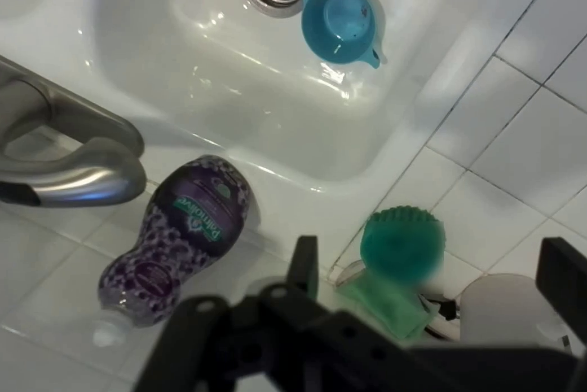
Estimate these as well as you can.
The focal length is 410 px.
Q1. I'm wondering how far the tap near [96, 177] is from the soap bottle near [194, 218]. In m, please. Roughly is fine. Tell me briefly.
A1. Just about 0.13 m.

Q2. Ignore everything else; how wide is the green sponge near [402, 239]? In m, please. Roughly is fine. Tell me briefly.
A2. Just about 0.09 m.

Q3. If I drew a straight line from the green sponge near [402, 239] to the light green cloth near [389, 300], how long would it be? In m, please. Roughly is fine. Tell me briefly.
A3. ~0.12 m

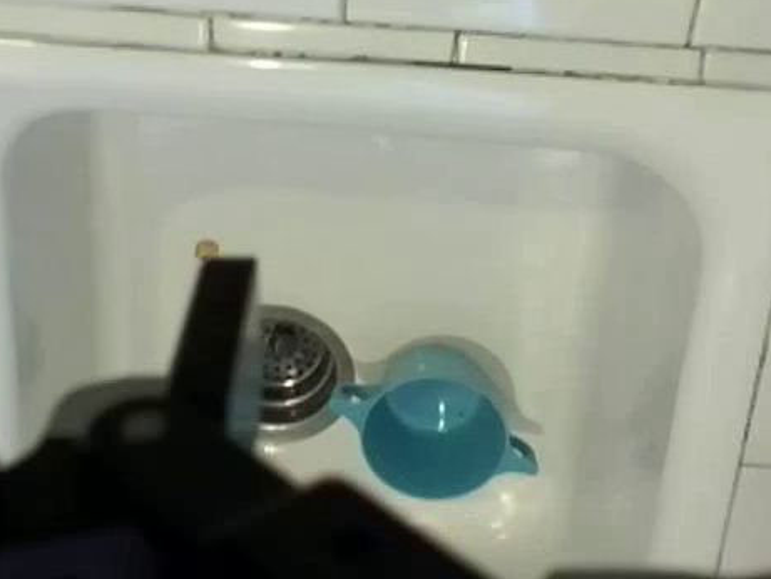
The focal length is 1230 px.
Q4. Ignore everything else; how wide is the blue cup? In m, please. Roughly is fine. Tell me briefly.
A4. Just about 0.10 m.

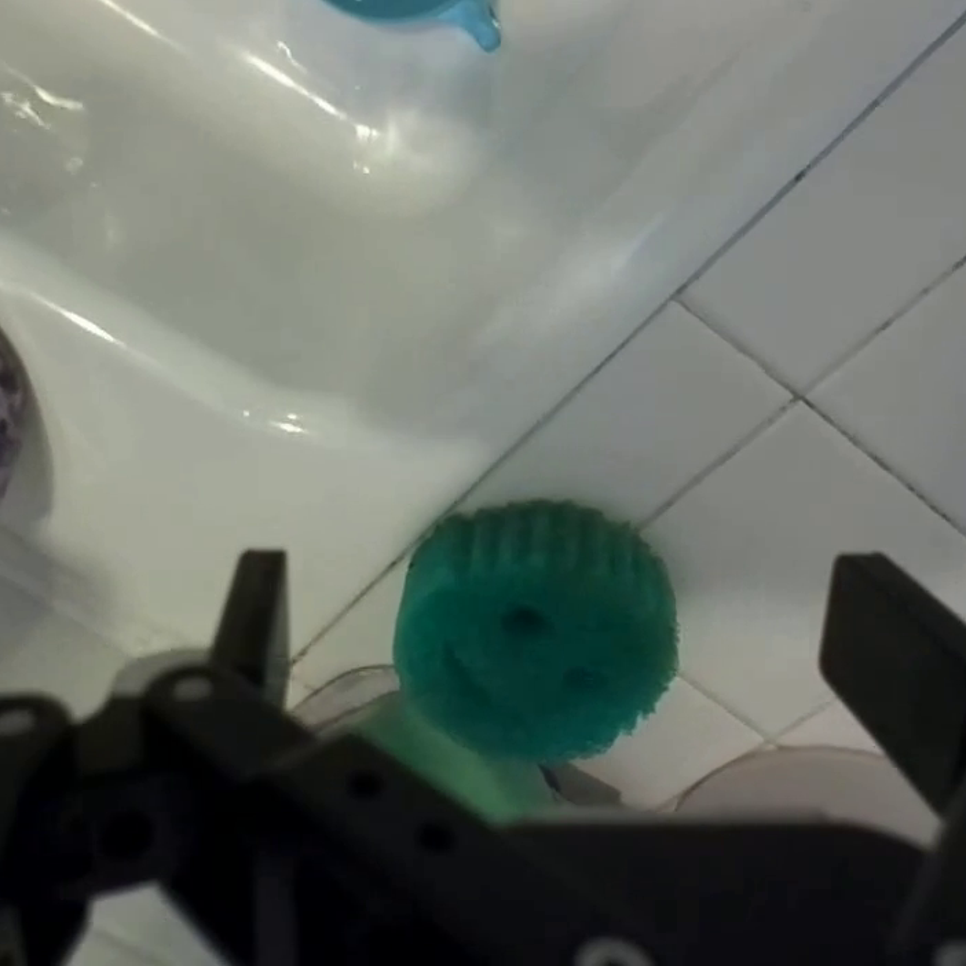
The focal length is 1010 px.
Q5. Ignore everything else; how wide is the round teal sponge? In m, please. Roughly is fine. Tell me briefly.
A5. Just about 0.09 m.

